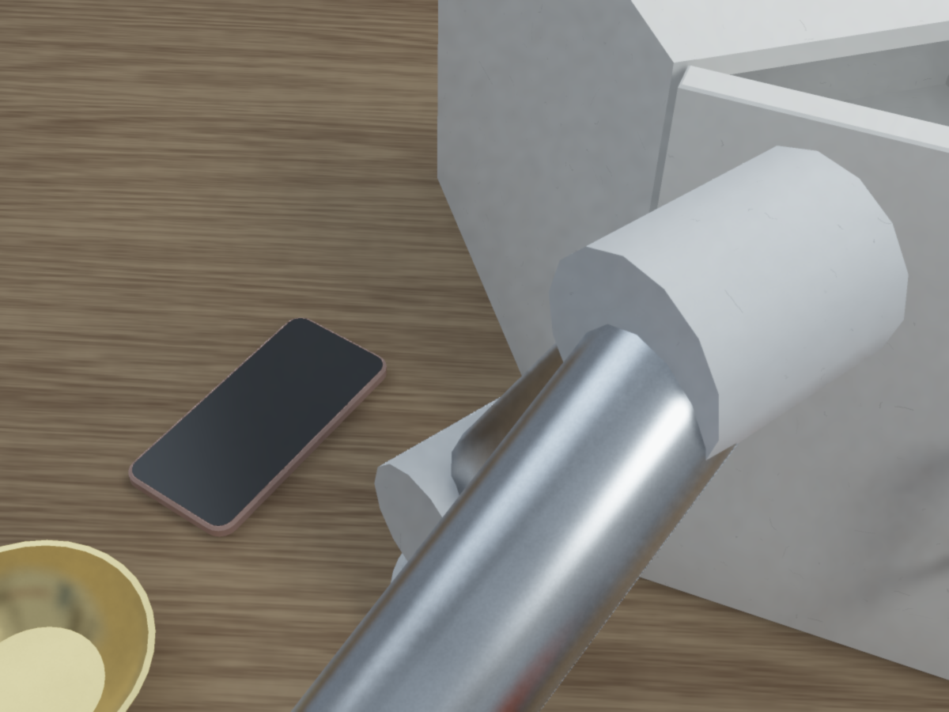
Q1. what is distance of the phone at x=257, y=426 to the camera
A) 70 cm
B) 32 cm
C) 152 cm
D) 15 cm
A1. A)

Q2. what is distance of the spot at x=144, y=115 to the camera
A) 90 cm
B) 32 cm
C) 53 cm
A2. A)

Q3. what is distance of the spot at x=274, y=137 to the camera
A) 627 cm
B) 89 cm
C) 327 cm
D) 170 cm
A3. B)

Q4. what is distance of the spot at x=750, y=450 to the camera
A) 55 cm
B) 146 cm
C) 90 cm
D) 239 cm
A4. A)

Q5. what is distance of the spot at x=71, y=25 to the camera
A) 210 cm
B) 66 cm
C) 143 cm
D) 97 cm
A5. D)

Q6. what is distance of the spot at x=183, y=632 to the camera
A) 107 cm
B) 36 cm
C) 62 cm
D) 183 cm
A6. C)

